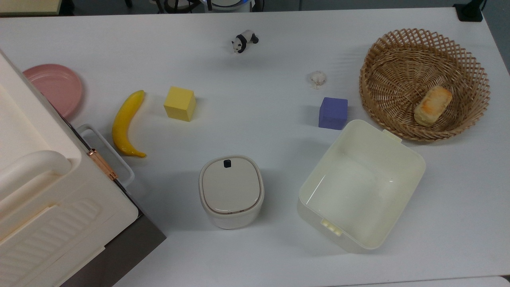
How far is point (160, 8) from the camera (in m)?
0.67
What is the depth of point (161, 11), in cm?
68.1
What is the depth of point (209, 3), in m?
0.67
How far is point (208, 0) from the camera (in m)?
0.66
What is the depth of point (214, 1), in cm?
67.0
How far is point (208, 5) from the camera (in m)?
0.67
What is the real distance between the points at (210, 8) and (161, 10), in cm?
9.3
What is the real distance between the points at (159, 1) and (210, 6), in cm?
9.5
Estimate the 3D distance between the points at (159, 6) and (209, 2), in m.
0.09
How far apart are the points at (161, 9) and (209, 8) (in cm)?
9.1
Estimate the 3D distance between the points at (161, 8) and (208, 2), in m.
0.09
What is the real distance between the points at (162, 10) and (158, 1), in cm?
2.4
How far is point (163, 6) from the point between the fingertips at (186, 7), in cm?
4.2
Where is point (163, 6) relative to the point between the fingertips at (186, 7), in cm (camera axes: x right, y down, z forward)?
-4.2, 0.1, -0.4
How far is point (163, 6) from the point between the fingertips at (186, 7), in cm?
4.2
